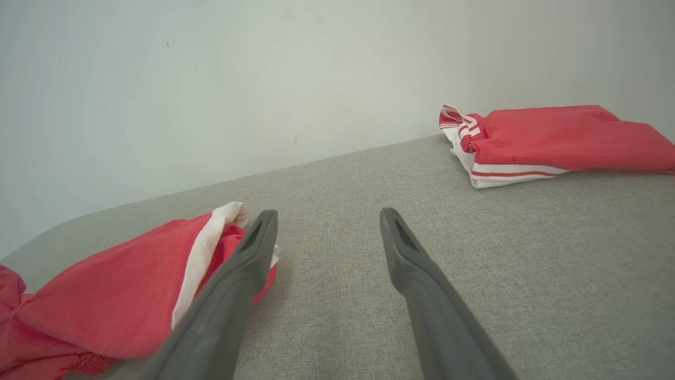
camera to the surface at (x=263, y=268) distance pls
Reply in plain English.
The picture puts the surface at (x=263, y=268) at a depth of 4 inches.
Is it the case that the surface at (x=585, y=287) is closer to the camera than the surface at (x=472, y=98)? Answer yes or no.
yes
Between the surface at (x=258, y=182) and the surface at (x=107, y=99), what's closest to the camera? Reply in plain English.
The nearer to the camera, of the surface at (x=258, y=182) and the surface at (x=107, y=99), is the surface at (x=258, y=182).
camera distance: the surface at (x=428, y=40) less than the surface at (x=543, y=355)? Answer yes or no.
no
